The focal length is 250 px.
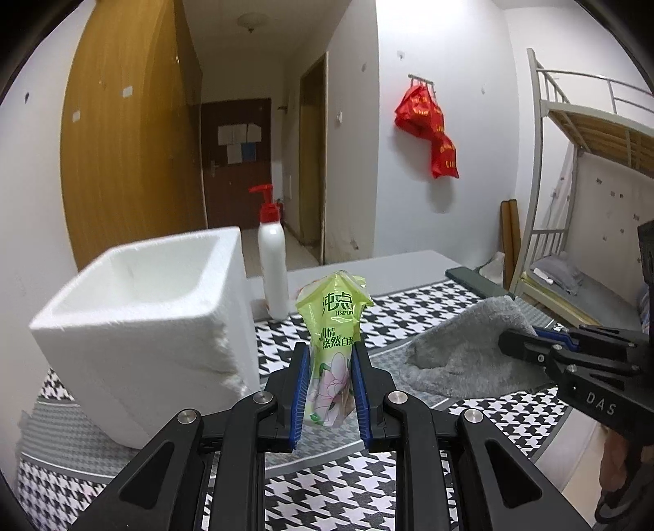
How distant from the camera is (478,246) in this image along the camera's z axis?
185.5 centimetres

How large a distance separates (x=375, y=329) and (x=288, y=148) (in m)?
3.225

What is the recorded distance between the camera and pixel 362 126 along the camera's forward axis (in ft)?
4.322

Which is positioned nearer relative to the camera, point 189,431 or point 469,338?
point 189,431

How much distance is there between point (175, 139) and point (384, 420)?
2326mm

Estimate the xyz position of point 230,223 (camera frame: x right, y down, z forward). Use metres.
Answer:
(-1.499, -0.929, 3.557)

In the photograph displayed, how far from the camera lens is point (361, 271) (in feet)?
1.791

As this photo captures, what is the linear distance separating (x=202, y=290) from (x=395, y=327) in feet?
0.972

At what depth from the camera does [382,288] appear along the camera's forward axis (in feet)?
1.556

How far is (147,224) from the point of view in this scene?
1.053 metres

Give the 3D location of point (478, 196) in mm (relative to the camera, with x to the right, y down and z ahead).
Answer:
(1169, -686, 1629)

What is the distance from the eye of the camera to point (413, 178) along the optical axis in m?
1.374

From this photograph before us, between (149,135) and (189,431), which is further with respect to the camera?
(149,135)

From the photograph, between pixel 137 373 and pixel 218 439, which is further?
pixel 137 373

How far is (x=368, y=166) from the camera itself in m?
1.361

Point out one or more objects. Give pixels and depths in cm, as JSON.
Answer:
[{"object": "cloth", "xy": [462, 351], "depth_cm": 17.2}]

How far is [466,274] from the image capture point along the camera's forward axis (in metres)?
0.507

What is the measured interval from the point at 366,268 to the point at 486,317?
15.92 inches
